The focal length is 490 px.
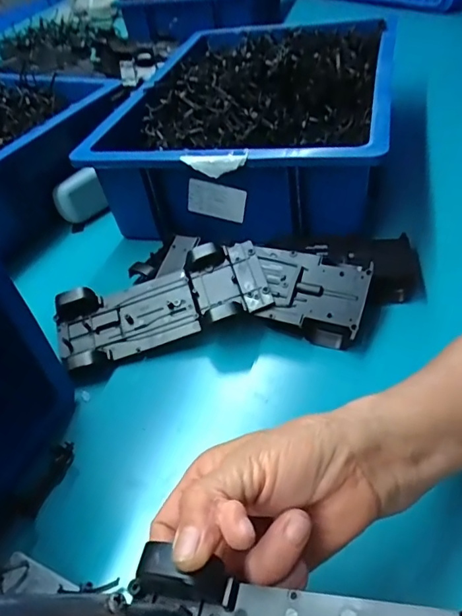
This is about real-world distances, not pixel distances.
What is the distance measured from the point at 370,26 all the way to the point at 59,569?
772 millimetres

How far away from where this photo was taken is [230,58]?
66.1 centimetres

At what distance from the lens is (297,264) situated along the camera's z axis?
1.424 feet

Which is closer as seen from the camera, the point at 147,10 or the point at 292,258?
the point at 292,258

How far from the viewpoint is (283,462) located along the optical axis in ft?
0.701

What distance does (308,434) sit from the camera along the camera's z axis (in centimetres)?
22.6

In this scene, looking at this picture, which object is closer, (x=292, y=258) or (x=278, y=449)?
(x=278, y=449)

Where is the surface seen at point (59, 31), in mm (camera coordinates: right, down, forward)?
(-431, -697, 1237)

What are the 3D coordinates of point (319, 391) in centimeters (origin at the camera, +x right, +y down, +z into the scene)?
(7.2, 6.8, 39.9)

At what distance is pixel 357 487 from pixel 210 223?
1.187 ft

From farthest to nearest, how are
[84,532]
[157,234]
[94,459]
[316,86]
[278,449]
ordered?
[316,86] → [157,234] → [94,459] → [84,532] → [278,449]

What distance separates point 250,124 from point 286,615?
0.536m

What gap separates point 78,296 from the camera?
44.9 cm

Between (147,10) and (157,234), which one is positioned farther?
(147,10)

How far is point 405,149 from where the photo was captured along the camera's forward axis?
0.653m

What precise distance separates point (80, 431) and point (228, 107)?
1.375 feet

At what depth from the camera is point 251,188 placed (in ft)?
1.580

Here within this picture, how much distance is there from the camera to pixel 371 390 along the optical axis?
40.1 centimetres

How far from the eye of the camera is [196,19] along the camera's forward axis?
3.471 feet

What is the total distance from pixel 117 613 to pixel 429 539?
20.1 centimetres

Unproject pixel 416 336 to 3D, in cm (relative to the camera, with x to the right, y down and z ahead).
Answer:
(16.0, 2.4, 42.6)

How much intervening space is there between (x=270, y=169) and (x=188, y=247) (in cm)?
10.7

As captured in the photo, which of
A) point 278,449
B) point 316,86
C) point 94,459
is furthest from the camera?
point 316,86
